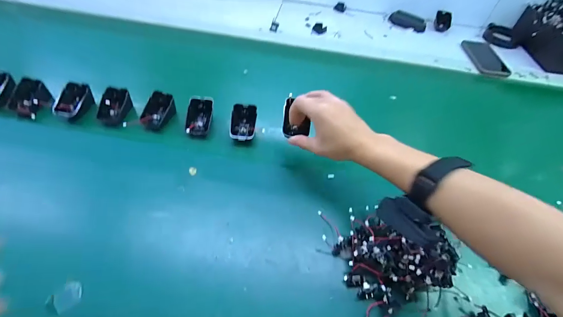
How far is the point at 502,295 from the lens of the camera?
1.184 feet

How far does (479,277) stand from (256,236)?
0.302 m

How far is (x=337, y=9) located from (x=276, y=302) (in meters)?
0.894

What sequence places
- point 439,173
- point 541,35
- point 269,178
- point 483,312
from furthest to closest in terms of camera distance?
point 541,35 > point 269,178 > point 483,312 > point 439,173

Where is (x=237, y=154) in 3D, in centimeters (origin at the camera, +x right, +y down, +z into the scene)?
(-7.7, -0.8, 50.7)

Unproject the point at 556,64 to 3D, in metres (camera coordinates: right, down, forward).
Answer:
(0.771, -0.263, 0.803)

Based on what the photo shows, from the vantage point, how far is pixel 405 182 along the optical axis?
0.330m

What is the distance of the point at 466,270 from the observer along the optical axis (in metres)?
0.385

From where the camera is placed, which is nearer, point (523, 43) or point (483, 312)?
point (483, 312)

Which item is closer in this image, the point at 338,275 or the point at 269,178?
the point at 338,275

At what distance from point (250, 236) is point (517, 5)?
1119 millimetres

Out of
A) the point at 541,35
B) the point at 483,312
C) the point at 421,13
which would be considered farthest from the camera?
the point at 421,13

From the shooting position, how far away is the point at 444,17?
0.889m

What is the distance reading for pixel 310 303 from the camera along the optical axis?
1.172 ft

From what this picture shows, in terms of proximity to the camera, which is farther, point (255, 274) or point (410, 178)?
point (255, 274)

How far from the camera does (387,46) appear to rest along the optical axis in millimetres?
814

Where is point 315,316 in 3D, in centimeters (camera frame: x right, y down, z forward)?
(4.2, 19.3, 34.9)

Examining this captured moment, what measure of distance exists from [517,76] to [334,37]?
0.487 m

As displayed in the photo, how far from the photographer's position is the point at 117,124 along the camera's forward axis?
0.526 m

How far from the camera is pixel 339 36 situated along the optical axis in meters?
0.820

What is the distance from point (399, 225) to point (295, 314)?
0.540ft

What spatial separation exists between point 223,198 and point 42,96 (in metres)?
0.422

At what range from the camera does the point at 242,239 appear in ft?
1.314
